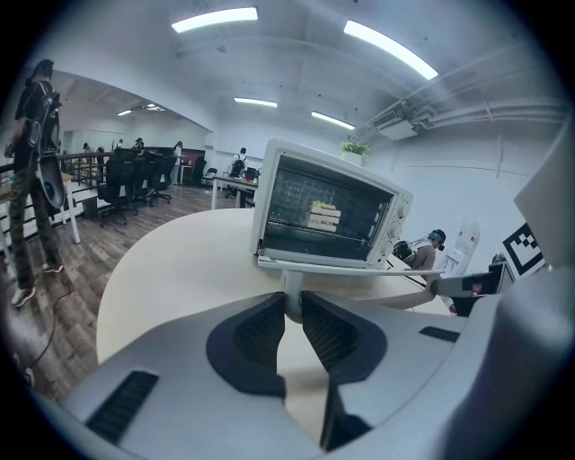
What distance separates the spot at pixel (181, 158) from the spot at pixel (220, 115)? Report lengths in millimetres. 1982mm.
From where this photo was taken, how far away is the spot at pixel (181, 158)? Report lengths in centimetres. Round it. 368cm.
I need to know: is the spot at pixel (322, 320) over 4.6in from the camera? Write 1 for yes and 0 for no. 0
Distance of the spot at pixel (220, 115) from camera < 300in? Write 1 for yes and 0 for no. 1
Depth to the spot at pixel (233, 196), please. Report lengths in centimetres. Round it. 392cm.
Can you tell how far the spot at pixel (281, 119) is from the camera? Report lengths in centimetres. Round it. 368cm.
